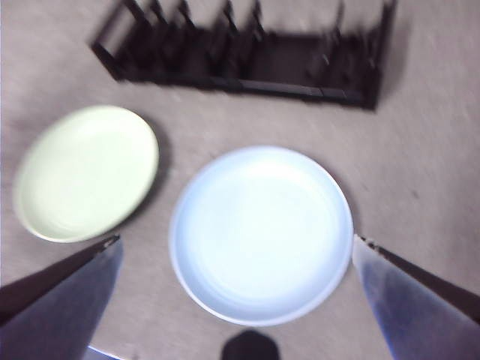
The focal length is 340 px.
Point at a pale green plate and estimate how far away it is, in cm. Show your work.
Position in the image: (87, 172)
Edges: (29, 230), (141, 118)
Span in the image = √((141 - 29)² + (230 - 118)²) = 158 px
True span ≈ 20.1 cm
Distance = focal length · true span / span in the image = 340 · 20.1 / 158 = 43.3 cm
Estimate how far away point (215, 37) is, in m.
0.484
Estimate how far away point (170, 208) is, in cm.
42.7
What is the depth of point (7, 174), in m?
0.502
